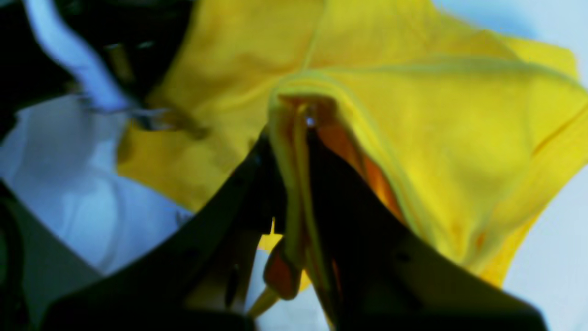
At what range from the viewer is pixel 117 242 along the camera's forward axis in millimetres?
221

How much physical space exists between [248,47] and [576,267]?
28.5cm

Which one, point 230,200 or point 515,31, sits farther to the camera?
point 515,31

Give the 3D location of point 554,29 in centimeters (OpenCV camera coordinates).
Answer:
(17.5, -9.2, 16.6)

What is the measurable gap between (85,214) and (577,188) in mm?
392

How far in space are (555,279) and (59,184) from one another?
0.415 m

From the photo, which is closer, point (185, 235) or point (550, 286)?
point (185, 235)

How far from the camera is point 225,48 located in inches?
7.10

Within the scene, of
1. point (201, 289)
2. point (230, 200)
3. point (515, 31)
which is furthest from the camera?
point (515, 31)

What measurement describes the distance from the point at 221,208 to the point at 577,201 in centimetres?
24.3

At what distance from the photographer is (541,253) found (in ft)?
0.596

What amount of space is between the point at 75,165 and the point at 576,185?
1.299 ft

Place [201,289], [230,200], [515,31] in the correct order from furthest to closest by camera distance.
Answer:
[515,31]
[230,200]
[201,289]

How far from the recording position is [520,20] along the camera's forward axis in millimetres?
171

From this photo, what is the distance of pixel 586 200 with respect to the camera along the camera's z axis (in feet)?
0.566

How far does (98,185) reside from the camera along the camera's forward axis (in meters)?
0.220

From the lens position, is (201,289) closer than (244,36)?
Yes

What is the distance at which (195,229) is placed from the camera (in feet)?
0.208

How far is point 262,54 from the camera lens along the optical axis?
17.8cm

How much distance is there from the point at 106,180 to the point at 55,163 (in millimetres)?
56

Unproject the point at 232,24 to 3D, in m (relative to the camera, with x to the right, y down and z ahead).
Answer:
(-0.045, -0.102, 0.180)

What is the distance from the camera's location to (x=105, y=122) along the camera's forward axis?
0.706ft

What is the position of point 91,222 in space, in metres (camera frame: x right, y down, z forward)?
(-0.183, 0.051, 0.225)
